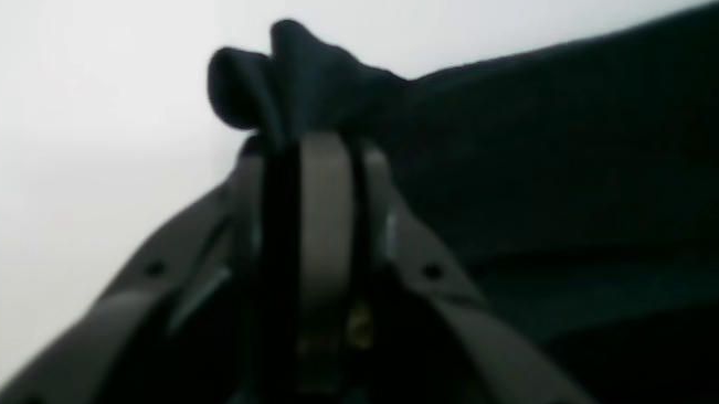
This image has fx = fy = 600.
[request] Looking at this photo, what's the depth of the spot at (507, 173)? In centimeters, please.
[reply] The spot at (507, 173) sits about 18.8 centimeters away.
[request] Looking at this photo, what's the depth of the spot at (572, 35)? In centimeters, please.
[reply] The spot at (572, 35) sits about 19.3 centimeters away.
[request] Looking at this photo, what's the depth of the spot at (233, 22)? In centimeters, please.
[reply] The spot at (233, 22) sits about 24.6 centimeters away.
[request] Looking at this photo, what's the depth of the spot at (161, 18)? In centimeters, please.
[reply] The spot at (161, 18) sits about 26.0 centimeters away.
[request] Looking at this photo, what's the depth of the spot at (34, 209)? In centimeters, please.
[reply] The spot at (34, 209) sits about 29.2 centimeters away.
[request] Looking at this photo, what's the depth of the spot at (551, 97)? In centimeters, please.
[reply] The spot at (551, 97) sits about 18.4 centimeters away.
